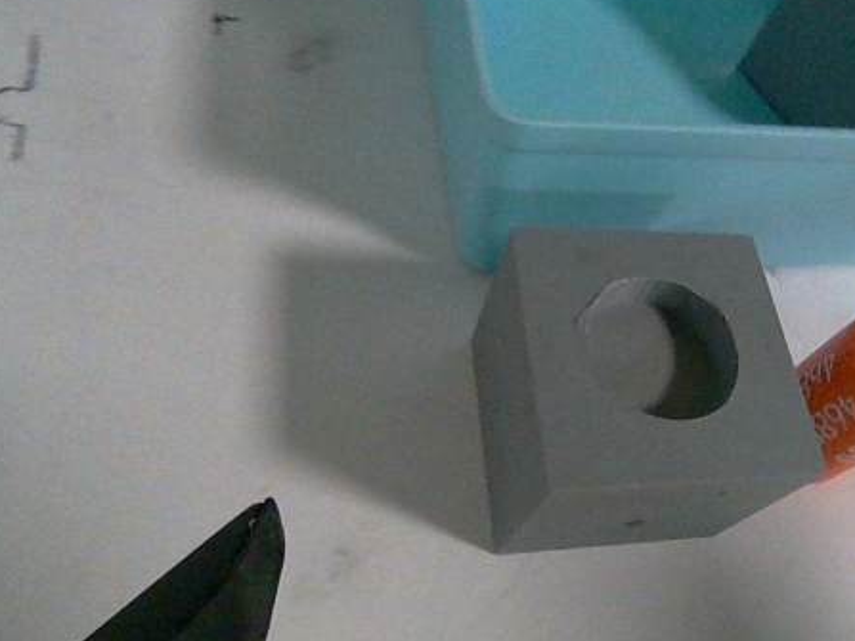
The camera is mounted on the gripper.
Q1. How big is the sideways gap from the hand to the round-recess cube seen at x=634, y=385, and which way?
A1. About 1.2 inches right, I think.

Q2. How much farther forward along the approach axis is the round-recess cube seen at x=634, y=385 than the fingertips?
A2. Something like 4.8 inches.

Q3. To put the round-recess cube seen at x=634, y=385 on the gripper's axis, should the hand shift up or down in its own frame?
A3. It's down.

